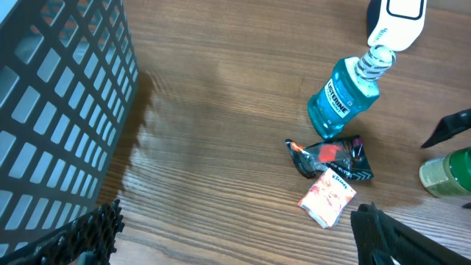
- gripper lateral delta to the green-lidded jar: right: 31.0 centimetres
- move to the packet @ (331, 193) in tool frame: right: 13.9 centimetres / down: 16.0 centimetres / forward: 20.3 centimetres
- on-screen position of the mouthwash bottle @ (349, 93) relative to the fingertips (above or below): above
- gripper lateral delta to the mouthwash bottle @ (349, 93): right: 15.0 centimetres
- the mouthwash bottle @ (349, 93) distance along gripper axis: 23.7 centimetres
